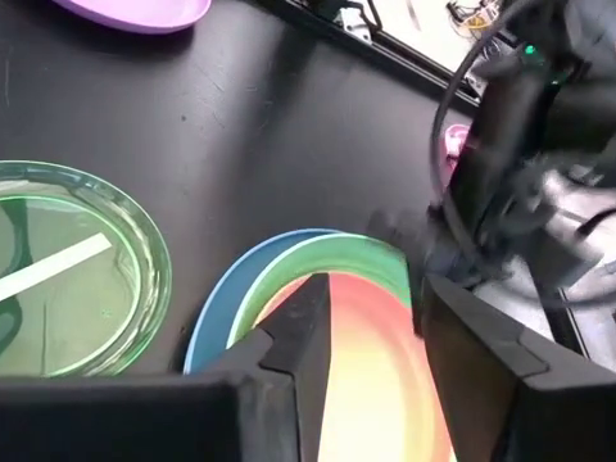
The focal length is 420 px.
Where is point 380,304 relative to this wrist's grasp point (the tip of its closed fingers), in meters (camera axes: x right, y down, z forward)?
(0.047, 0.047, 0.259)

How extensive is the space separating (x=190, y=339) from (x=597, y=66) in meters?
0.32

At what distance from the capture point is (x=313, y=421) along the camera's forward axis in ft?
0.27

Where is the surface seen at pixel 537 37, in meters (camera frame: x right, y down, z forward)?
(0.142, -0.120, 0.247)

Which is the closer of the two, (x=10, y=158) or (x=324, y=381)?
(x=324, y=381)

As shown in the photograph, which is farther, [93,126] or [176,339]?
[93,126]

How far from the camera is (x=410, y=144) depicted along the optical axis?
1.911 feet

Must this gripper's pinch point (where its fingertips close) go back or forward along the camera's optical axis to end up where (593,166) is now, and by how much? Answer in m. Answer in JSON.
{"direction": "forward", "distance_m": 0.108}

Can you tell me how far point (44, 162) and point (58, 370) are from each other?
15.0 centimetres

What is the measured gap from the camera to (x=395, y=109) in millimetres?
610

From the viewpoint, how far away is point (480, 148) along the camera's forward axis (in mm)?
276

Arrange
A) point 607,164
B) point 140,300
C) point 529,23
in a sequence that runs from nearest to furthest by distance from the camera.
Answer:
point 607,164 < point 529,23 < point 140,300

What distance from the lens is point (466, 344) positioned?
0.249ft

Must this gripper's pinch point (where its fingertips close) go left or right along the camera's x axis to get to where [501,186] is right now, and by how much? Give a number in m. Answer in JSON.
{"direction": "right", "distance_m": 0.111}

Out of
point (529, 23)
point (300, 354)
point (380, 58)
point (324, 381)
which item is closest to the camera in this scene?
point (300, 354)

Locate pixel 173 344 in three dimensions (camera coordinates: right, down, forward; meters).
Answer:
(-0.091, 0.078, 0.290)

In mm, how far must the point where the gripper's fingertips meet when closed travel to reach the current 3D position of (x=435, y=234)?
211

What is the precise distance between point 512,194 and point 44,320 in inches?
12.07

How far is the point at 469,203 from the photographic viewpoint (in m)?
0.28

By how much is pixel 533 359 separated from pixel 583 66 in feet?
0.81

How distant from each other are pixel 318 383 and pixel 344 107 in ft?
1.64

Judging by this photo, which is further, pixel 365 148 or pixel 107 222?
pixel 365 148

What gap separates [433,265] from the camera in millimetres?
256

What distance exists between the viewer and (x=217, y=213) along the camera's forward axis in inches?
14.24

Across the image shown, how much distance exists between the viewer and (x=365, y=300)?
363mm

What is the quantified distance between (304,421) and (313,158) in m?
0.41

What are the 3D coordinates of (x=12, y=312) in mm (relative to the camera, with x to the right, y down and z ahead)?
(-173, 48, 255)
